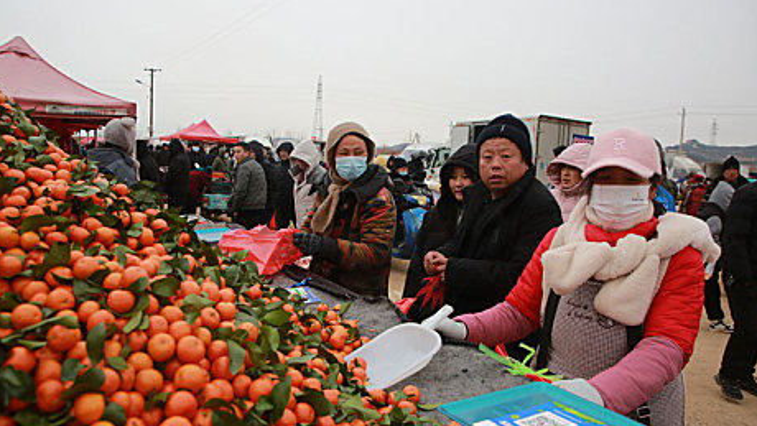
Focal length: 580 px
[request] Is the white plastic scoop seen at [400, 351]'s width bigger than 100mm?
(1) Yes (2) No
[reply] (1)
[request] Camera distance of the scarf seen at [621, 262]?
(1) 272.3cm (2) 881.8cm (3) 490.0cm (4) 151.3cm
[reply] (4)
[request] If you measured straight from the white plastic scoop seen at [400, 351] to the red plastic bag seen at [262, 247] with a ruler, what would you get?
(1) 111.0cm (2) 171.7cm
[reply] (1)
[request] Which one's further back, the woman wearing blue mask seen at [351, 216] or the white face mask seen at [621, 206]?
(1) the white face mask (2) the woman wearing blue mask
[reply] (2)
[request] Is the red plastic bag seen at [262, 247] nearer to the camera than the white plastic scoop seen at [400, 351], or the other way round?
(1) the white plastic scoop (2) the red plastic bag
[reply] (1)
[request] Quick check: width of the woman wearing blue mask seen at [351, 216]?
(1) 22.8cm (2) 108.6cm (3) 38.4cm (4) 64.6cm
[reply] (3)
